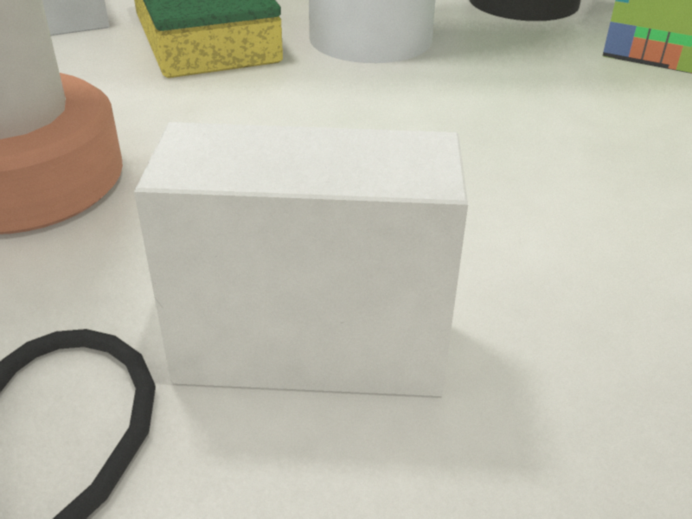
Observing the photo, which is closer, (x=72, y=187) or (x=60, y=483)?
(x=60, y=483)

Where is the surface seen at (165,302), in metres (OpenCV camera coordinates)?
(-0.052, 0.012, 0.219)

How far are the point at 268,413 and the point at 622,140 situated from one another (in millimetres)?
236

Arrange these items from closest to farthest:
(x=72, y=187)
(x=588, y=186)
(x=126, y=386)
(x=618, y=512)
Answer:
(x=618, y=512) < (x=126, y=386) < (x=72, y=187) < (x=588, y=186)

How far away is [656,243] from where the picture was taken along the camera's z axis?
30.4 centimetres

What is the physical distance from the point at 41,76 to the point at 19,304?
0.09 metres

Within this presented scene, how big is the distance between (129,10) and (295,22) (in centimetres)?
11.2

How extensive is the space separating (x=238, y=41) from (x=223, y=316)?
9.50 inches

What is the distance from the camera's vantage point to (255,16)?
0.41 metres

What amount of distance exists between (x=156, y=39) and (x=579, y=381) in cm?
28.7

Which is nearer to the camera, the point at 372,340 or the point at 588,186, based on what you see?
the point at 372,340

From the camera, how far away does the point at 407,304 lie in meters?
0.21

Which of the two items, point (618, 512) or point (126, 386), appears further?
point (126, 386)

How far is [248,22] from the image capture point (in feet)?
1.36

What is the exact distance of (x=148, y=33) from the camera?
0.44 meters

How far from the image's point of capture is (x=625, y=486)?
0.700 feet

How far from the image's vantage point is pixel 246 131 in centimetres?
22.0

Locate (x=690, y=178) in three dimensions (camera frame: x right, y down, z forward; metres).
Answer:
(0.157, -0.037, 0.343)

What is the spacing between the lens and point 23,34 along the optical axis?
280mm

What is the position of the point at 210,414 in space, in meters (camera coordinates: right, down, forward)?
(-0.042, 0.048, 0.232)

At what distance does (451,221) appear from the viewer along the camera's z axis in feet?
0.64

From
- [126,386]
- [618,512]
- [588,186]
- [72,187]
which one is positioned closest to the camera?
[618,512]

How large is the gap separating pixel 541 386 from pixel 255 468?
0.10m
